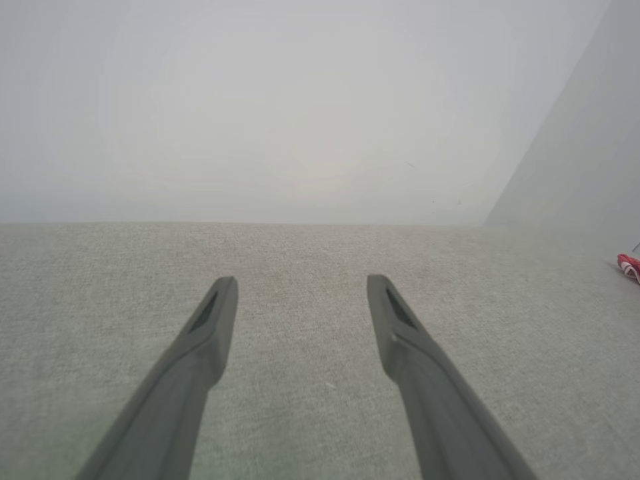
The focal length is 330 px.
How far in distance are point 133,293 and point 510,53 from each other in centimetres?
57.2

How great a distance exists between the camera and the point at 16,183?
348mm

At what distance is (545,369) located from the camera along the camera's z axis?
0.220m

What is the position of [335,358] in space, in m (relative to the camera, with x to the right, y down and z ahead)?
(0.009, 0.069, 0.196)

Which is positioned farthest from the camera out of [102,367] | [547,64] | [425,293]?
[547,64]

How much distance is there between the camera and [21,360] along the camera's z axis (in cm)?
16.1

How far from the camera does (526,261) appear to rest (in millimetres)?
342

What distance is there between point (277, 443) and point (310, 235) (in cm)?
18.8

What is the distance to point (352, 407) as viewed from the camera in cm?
17.3

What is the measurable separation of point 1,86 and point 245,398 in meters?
0.381

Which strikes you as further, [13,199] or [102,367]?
[13,199]

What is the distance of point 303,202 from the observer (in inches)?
19.68

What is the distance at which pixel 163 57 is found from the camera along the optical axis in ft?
1.083

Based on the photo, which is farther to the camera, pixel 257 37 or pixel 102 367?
pixel 257 37

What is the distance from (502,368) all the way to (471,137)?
0.437 meters

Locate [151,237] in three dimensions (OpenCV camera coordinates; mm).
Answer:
(-143, -3, 273)

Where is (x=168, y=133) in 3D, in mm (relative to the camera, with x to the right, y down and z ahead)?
(-178, -125, 376)

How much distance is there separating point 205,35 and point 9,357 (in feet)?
1.073

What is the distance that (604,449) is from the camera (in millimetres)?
182

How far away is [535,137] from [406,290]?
1.694ft

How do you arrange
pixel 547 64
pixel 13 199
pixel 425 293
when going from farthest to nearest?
pixel 547 64 > pixel 13 199 > pixel 425 293

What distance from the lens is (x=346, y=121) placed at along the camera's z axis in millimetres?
449

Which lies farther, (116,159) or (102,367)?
(116,159)
